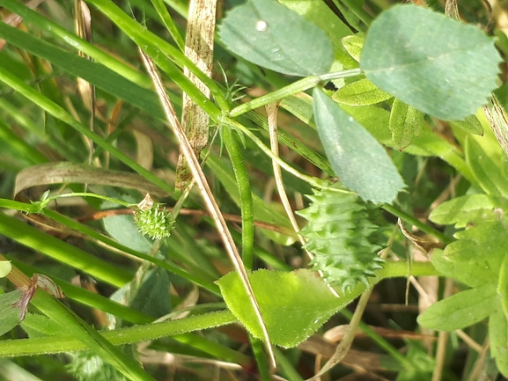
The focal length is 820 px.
The range offset of the plant stem located at (x=243, y=194) beyond the broad green leaf located at (x=430, y=62) is 28 mm.
In the real scene, the spiny seed pod located at (x=342, y=238) and the thin green stem located at (x=131, y=252) are separated by 39 mm, point to point.
From where the picture was taken, the thin green stem located at (x=131, y=252) is about 139 mm away.
Of the spot at pixel (x=368, y=173) and the dry straw stem located at (x=206, y=194), the lower depth value goes to the spot at pixel (x=368, y=173).
Checking the spot at pixel (x=52, y=299) against the spot at pixel (x=487, y=49), the farther from the camera turns out to be the spot at pixel (x=52, y=299).
The distance from the camera to the spiny seed pod located at (x=342, y=238) is 119 mm.
